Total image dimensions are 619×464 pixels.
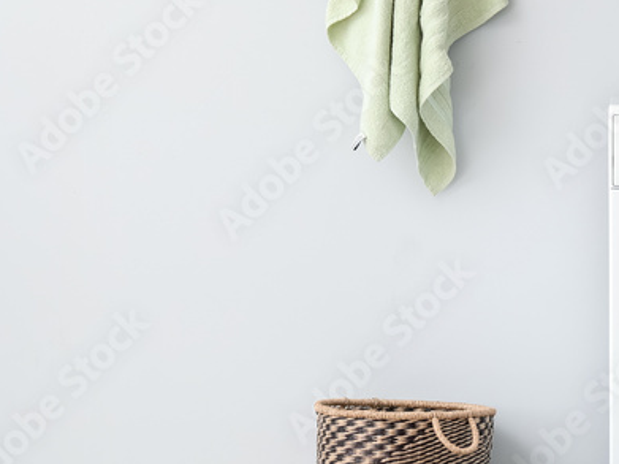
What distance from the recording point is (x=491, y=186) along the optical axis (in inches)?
100

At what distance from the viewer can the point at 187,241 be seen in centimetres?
263

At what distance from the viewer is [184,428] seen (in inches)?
105

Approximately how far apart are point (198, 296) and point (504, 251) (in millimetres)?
602

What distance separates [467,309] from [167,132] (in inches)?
26.7

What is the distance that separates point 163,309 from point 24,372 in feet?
1.00

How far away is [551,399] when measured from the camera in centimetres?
256

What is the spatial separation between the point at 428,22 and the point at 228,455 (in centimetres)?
93

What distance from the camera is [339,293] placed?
2601 mm

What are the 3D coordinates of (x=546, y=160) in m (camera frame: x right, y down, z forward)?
(0.46, -0.14, 2.52)

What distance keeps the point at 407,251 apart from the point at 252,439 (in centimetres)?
48

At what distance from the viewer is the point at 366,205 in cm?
258

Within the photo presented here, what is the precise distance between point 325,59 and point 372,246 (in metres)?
0.37

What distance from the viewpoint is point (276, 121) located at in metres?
2.58

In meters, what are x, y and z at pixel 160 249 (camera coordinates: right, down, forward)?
(-0.29, 0.03, 2.64)

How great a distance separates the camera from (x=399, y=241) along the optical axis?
2576 millimetres

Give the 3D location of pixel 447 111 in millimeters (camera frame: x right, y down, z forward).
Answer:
(259, -226, 2479)

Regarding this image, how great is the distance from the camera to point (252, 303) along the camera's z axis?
2.63 m
